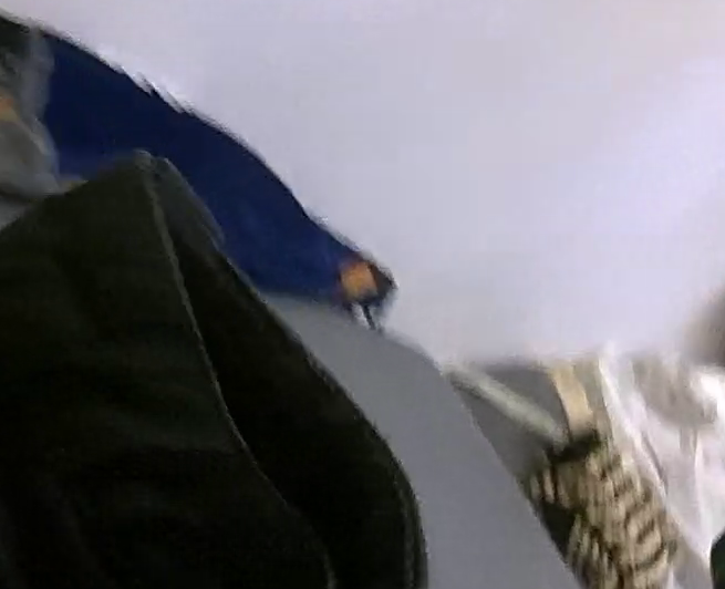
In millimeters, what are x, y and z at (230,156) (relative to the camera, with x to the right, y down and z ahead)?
(-111, -124, 588)

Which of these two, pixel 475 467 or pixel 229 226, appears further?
pixel 475 467

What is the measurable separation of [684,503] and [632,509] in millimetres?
231

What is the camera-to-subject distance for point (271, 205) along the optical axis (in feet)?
2.075

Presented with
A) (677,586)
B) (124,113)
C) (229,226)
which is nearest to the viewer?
(124,113)

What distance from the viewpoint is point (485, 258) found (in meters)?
0.931

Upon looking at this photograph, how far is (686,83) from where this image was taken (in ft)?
2.854

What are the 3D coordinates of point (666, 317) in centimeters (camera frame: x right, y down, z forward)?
(61.0, 1.5, 128.8)

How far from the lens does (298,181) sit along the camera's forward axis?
0.711 m

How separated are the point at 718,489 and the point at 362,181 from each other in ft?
3.174

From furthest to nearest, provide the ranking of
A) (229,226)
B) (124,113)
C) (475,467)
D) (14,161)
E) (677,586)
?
(677,586) > (475,467) > (229,226) > (124,113) > (14,161)

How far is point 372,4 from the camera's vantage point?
2.031 ft

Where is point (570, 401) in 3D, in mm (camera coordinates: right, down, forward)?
(339, 160, 1069)

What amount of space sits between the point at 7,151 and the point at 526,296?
0.784 m

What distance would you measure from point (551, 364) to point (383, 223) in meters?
0.464

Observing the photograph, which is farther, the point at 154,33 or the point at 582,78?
the point at 582,78

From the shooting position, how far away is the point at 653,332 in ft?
4.285

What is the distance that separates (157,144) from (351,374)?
27.9cm

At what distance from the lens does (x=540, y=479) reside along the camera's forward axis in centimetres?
94.1

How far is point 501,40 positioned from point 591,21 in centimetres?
13.0

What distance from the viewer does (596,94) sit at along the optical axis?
2.693 feet

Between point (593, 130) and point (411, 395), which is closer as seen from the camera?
point (411, 395)

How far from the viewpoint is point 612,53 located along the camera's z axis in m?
0.785
